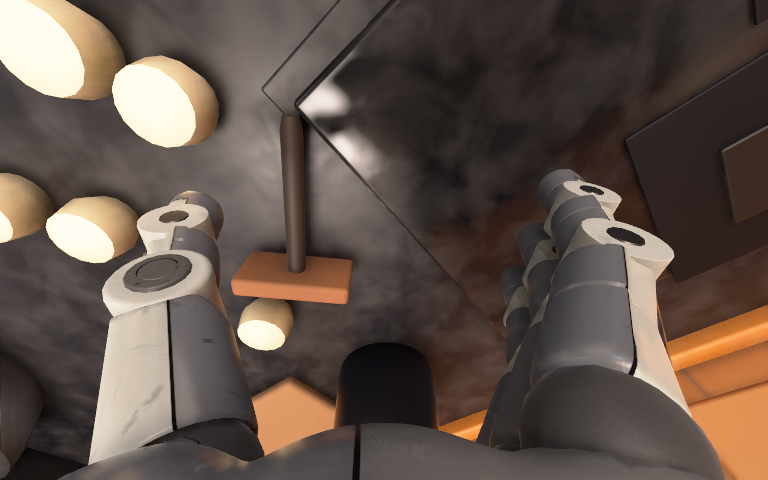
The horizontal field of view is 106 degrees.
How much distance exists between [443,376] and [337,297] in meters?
0.240

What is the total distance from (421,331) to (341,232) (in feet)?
0.541

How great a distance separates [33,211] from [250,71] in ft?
0.717

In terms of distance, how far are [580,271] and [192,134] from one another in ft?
0.733

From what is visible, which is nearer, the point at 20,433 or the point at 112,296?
the point at 112,296

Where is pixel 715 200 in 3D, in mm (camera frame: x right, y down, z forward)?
(270, -32, 235)

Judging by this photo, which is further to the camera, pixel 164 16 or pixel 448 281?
pixel 448 281

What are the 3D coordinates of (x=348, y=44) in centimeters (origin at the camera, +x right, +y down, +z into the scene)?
(-2.2, -12.3, 18.2)

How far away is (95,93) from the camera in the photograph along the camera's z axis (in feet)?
0.609

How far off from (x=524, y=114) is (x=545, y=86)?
20mm

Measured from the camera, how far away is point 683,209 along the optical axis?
24.0cm

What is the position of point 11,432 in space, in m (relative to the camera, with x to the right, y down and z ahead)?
(-0.459, 0.237, 0.357)

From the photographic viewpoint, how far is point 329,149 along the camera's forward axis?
231 millimetres

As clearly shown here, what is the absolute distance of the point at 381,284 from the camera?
309 millimetres

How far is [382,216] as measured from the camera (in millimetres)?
264

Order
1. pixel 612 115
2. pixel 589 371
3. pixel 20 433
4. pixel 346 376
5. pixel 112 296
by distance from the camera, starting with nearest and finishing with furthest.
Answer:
1. pixel 589 371
2. pixel 112 296
3. pixel 612 115
4. pixel 346 376
5. pixel 20 433

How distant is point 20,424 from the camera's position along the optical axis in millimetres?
368

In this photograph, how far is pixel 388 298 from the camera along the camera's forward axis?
12.61 inches

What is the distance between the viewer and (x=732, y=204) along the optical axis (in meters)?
0.233

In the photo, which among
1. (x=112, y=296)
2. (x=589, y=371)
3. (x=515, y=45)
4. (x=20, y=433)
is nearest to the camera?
(x=589, y=371)

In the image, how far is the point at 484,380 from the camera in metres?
0.408

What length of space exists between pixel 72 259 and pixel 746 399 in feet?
2.348

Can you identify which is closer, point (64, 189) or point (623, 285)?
point (623, 285)
